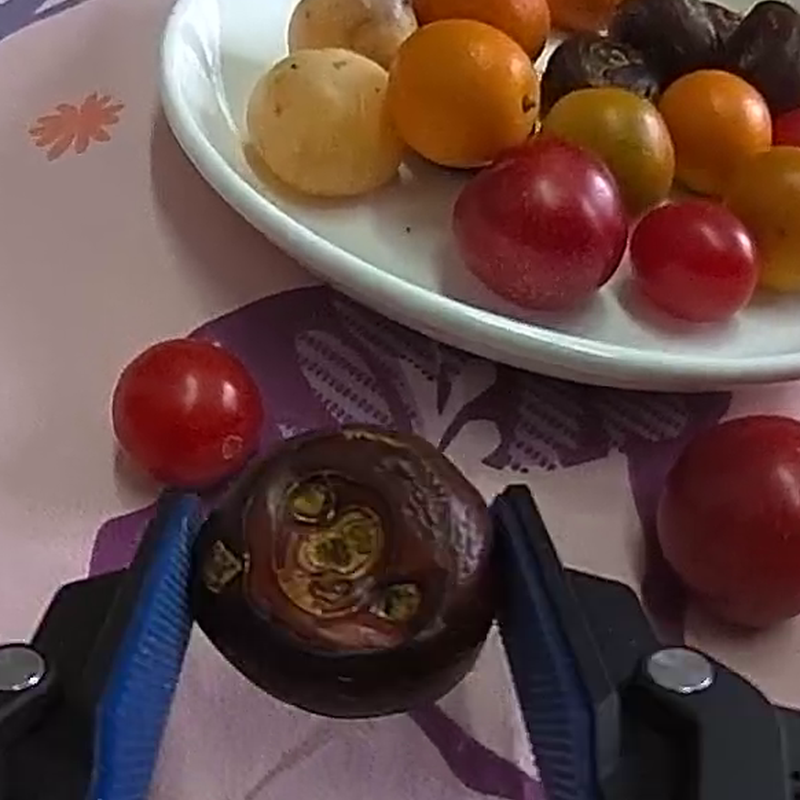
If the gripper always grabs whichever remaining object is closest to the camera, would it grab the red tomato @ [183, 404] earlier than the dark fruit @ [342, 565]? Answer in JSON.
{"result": "no"}
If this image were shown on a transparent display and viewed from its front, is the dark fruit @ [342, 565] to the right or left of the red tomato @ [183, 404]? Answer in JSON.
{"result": "right"}
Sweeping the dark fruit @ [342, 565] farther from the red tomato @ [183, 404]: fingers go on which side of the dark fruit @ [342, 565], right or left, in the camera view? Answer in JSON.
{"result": "left"}
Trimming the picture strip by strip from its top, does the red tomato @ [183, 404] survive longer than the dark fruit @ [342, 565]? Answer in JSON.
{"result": "no"}
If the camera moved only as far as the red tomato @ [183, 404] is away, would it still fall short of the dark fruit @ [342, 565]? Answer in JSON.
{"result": "no"}
